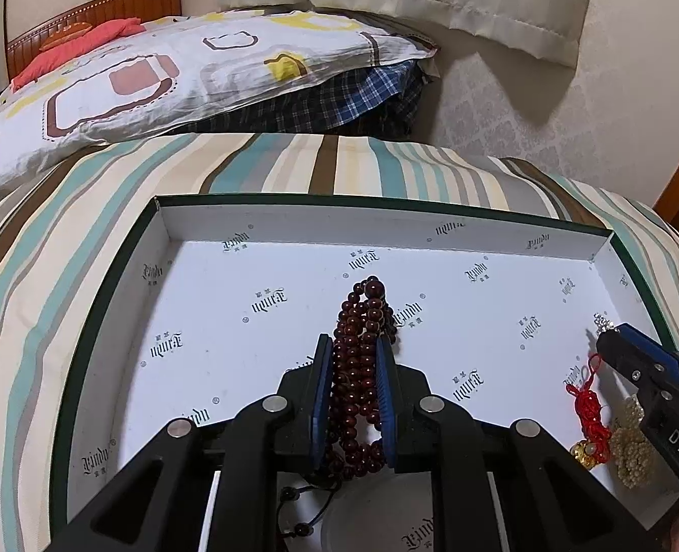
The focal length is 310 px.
**how far behind the red charm at pixel (590, 412), depth-wise, is the box at pixel (456, 225)?**
63 millimeters

**Need to know if pixel (401, 236) is further from the camera than pixel (214, 84). (Y/N)**
N

**What's the camera depth reading for pixel (294, 324)?**
152 millimeters

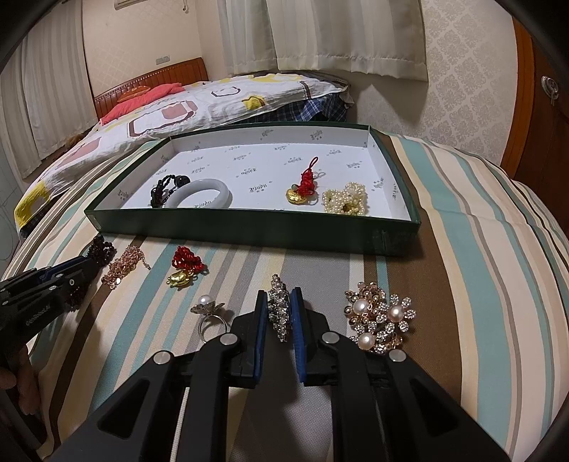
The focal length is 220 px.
**how far behind pixel (265, 305), depth-wise, is pixel (198, 114)?**
504 millimeters

**Need to know if the rhinestone brooch at pixel (277, 309) is further from the camera than pixel (103, 225). (Y/N)**
N

**What's the camera depth reading for the pearl flower brooch at pixel (378, 320)?**
102 millimeters

